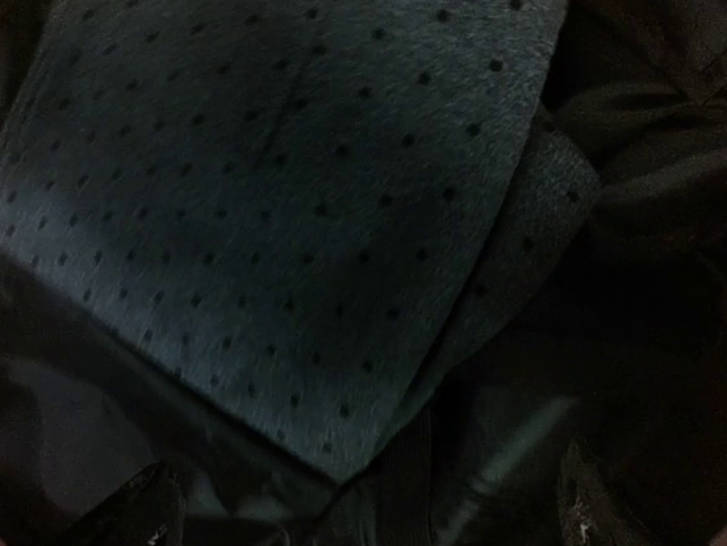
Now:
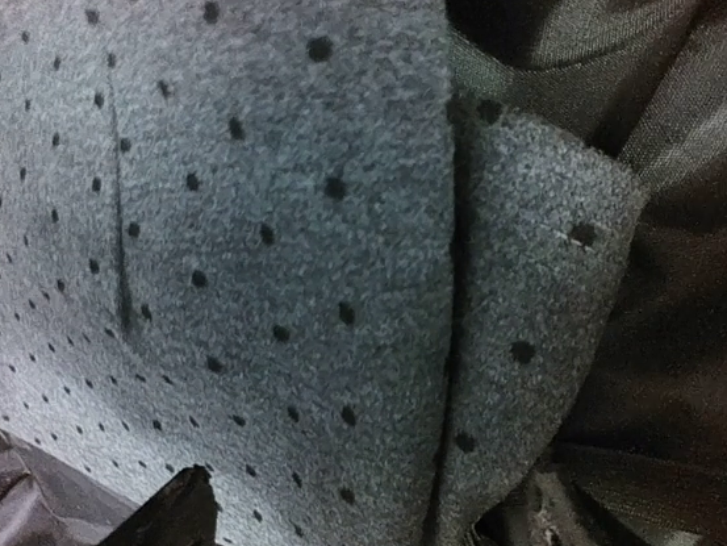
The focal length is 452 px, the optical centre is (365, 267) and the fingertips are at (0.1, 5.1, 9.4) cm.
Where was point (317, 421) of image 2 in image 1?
[386, 262]
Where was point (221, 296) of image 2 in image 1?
[355, 165]
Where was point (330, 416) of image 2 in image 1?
[403, 256]
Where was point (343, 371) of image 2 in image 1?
[430, 226]
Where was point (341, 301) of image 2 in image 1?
[447, 187]
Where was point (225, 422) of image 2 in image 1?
[292, 260]
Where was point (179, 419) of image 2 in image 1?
[238, 255]
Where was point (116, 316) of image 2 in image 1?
[252, 155]
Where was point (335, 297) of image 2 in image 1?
[444, 184]
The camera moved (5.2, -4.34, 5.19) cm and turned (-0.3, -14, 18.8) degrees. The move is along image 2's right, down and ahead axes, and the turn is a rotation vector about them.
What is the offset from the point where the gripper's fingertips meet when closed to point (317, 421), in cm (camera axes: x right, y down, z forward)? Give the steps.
Same point in image 1: (386, 262)
Lens distortion: small
Corrected for the turn = (386, 262) rotated by (0.3, 14, -18.8) degrees = (495, 234)
Shift in y = 234 − 421 = -187 px
Pixels from centre = 234 − 267 = -33 px
Depth = (focal length × move down − pixels from centre × move ahead) / shift = (452 × (-4.34) − (-33) × 5.19) / (-187) = (-1961.68 − (-171.27)) / (-187) = -1790.41 / (-187) = 9.6 cm
Right of the camera ≈ -1.1 cm
Down from the camera ≈ 3.4 cm
Offset = (right, down, depth) − fingertips = (-1.1, 3.4, 9.6) − (0.1, 5.1, 9.4) = (-1.2, -1.7, 0.2) cm
Between the fingers? maybe
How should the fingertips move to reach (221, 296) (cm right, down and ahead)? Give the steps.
Same point in image 1: (355, 165)
Lens distortion: small
Corrected for the turn = (355, 165) rotated by (0.3, 14, -18.8) degrees = (431, 152)
Shift in x = 431 − 221 = 210 px
Pixels from centre = 431 − 365 = 66 px
Depth = (focal length × move right − pixels from centre × move ahead) / shift = (452 × 5.2 − 66 × 5.19) / 210 = (2350.4 − 342.54) / 210 = 2007.86 / 210 = 9.6 cm
Right of the camera ≈ -3.2 cm
Down from the camera ≈ 0.6 cm
Offset = (right, down, depth) − fingertips = (-3.2, 0.6, 9.6) − (0.1, 5.1, 9.4) = (-3.3, -4.5, 0.2) cm
Between the fingers? no
